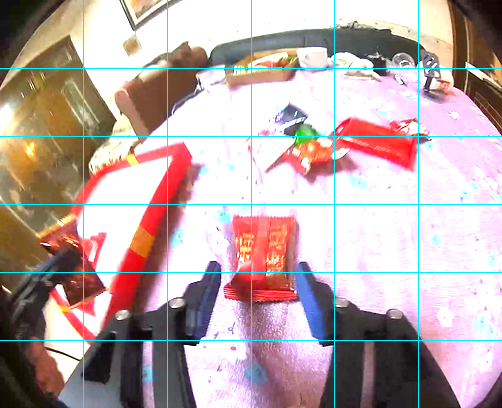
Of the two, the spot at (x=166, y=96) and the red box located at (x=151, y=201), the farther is the spot at (x=166, y=96).
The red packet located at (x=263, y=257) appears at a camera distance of 126 mm.
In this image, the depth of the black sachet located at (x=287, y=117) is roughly 213 mm.
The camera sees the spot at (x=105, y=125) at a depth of 2154 mm.
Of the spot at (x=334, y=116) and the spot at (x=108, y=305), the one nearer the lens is the spot at (x=108, y=305).
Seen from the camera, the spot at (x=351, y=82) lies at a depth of 316 mm.
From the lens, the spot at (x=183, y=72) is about 1146 mm away.
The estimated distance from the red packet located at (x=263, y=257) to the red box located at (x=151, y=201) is 130 mm.
